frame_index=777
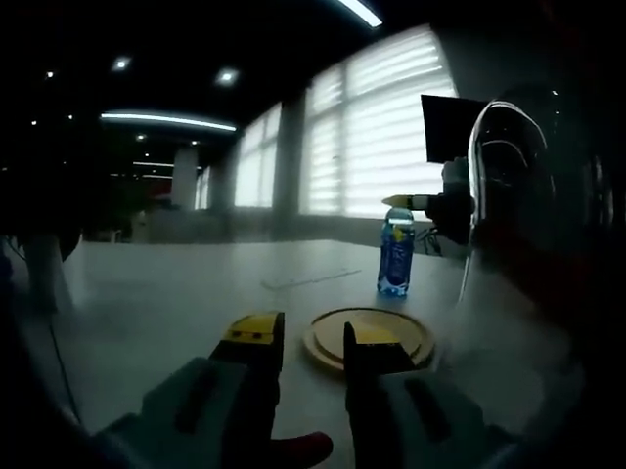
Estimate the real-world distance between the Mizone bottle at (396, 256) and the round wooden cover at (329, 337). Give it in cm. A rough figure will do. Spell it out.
Twenty-three centimetres.
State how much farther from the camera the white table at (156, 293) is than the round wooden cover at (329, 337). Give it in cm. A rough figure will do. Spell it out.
Six centimetres.
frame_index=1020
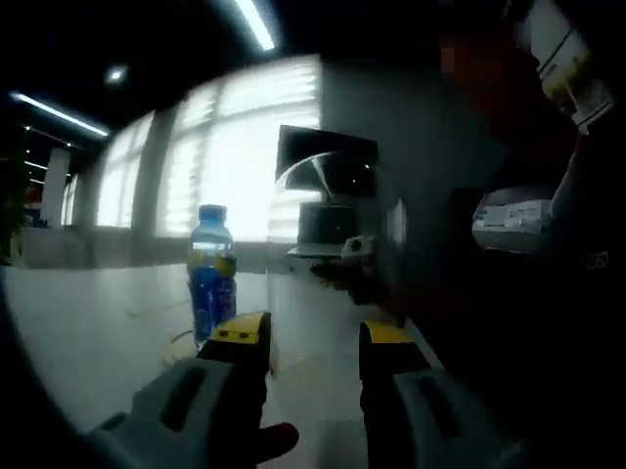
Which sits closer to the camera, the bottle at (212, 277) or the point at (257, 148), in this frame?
The bottle at (212, 277).
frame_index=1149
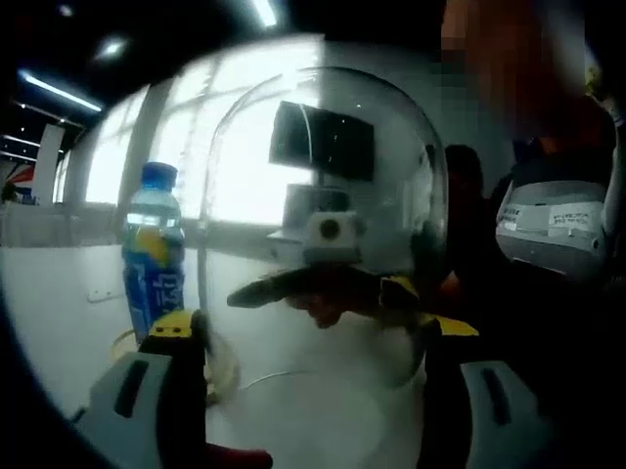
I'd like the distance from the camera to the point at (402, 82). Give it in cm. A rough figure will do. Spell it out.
One hundred twenty-six centimetres.
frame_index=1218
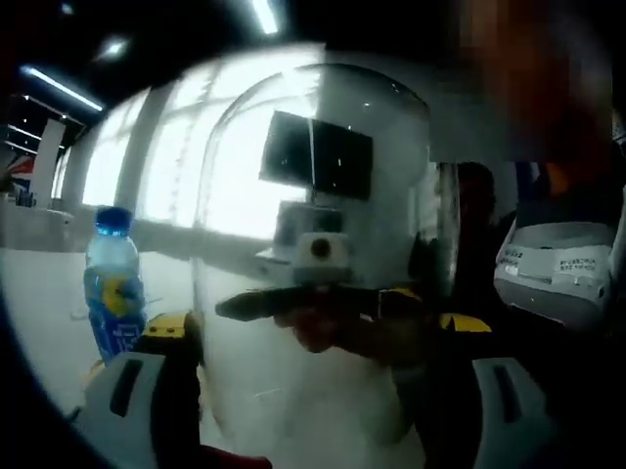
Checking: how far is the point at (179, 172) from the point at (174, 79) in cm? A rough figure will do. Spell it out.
One hundred fifty-three centimetres.
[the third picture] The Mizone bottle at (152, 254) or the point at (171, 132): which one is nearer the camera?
The Mizone bottle at (152, 254).
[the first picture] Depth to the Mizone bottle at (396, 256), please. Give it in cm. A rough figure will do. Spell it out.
Thirty-nine centimetres.
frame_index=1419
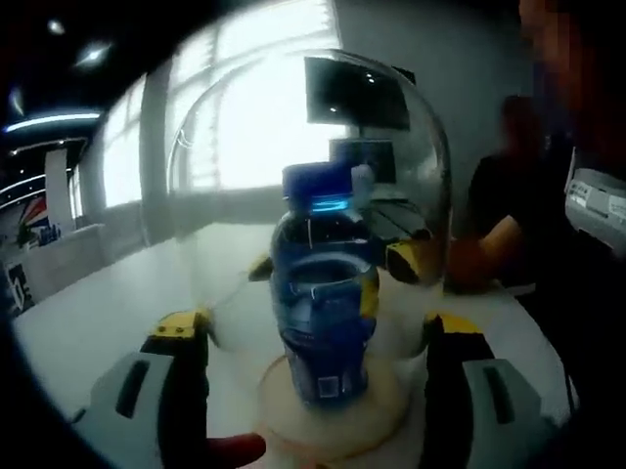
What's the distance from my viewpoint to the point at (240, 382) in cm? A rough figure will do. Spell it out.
Eighteen centimetres.
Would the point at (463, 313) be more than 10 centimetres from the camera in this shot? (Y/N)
Y.
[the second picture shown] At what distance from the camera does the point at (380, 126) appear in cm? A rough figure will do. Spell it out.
One hundred forty-two centimetres.
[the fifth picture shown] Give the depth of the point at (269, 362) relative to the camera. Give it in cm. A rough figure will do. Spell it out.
Twenty-one centimetres.
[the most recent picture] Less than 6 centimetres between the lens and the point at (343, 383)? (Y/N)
N.
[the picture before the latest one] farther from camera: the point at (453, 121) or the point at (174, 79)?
The point at (174, 79).
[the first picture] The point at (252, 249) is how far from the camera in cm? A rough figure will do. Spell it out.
Eighty-six centimetres.
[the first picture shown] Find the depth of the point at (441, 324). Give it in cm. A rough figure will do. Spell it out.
Twenty-five centimetres.
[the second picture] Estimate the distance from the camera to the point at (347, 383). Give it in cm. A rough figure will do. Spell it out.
Twenty centimetres.
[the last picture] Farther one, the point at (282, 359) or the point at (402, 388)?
The point at (282, 359).
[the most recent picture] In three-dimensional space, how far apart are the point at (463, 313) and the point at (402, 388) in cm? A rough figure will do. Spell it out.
Eighteen centimetres.
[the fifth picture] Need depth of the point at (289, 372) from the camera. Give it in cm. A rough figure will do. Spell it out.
Nineteen centimetres.
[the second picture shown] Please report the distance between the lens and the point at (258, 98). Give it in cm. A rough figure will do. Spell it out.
One hundred sixty-nine centimetres.
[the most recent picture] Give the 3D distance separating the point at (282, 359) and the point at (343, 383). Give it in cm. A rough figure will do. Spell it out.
Twelve centimetres.
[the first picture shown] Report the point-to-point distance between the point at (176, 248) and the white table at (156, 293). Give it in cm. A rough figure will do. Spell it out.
Fifty-two centimetres.
